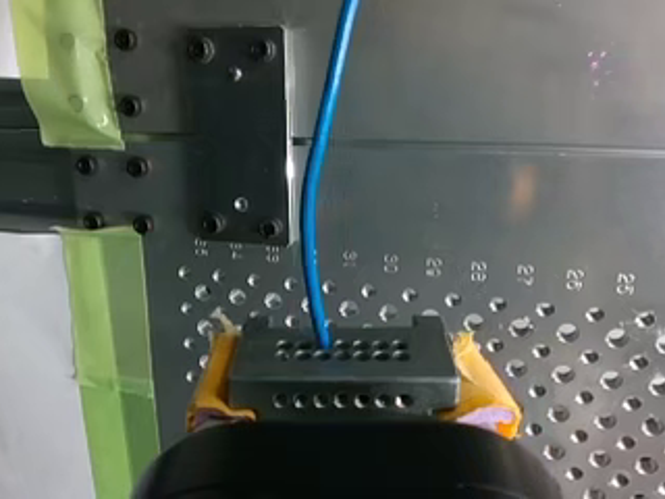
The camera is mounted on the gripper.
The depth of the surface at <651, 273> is 26 cm.
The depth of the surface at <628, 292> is 27 cm.
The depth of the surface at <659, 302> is 26 cm.
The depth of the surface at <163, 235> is 33 cm.
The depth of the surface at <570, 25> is 25 cm.
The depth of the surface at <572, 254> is 27 cm.
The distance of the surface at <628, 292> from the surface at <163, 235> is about 22 cm.
